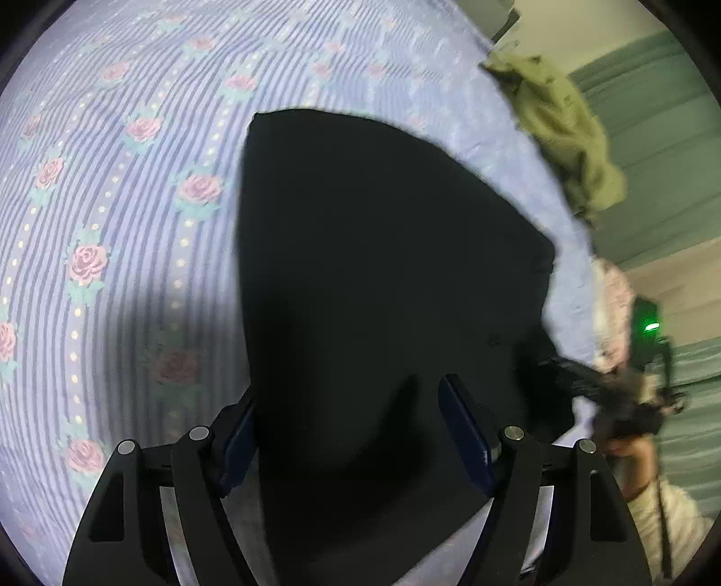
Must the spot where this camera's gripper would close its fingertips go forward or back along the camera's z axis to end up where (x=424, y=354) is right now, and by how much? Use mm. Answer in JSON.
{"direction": "forward", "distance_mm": 22}

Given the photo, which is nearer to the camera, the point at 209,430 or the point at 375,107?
the point at 209,430

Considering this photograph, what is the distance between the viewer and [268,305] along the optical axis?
112 mm

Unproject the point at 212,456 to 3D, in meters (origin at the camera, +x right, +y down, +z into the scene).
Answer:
(-0.041, 0.043, 0.063)

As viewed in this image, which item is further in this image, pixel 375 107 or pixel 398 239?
pixel 375 107

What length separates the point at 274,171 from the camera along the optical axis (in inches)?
4.85

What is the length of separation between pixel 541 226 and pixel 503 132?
0.161 meters

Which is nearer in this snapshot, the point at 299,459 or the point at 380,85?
the point at 299,459

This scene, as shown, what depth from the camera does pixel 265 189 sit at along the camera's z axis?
120 mm

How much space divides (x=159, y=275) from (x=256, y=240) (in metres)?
0.047

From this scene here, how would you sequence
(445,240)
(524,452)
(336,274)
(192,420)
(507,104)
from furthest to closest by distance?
1. (507,104)
2. (445,240)
3. (336,274)
4. (192,420)
5. (524,452)

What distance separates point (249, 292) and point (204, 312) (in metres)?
0.024

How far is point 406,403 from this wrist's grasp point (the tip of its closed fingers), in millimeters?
32

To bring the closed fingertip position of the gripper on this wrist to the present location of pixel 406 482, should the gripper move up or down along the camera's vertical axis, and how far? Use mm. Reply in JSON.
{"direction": "down", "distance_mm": 63}

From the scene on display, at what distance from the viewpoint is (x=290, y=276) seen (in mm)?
119

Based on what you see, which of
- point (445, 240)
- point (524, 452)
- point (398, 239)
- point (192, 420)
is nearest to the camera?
point (524, 452)

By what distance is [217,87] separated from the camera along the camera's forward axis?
0.117m

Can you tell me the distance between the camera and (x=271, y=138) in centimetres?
12.5

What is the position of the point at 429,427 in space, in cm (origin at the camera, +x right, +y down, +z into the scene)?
(4.2, 6.9, 14.5)

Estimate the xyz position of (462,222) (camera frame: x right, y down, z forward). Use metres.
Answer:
(0.080, -0.064, 0.194)

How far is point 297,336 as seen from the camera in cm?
11.6

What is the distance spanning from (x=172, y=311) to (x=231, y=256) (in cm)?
3.7

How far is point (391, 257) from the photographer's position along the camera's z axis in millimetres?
152

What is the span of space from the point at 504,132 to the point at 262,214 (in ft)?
1.382

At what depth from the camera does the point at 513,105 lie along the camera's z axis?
0.426m

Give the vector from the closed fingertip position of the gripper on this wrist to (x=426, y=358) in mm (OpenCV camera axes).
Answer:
(40, -6, 23)

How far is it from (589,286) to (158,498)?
71.2 cm
